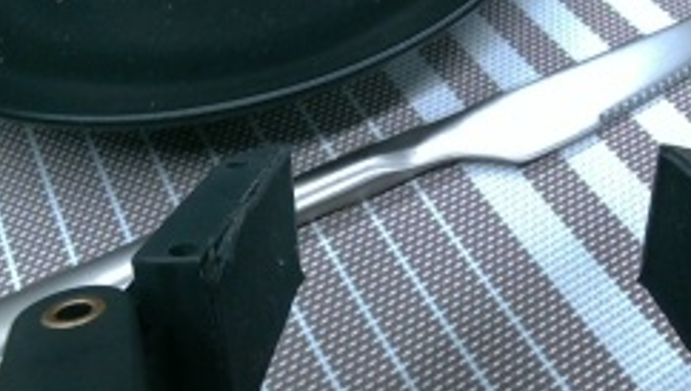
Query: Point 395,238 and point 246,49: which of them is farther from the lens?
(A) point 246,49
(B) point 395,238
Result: A
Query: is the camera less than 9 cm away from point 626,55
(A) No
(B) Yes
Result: A
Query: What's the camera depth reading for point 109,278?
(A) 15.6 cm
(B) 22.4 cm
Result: A
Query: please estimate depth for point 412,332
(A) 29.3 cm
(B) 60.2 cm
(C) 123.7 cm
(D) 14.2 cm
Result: D
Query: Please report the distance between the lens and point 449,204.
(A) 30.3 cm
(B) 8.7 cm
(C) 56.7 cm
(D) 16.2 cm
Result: D
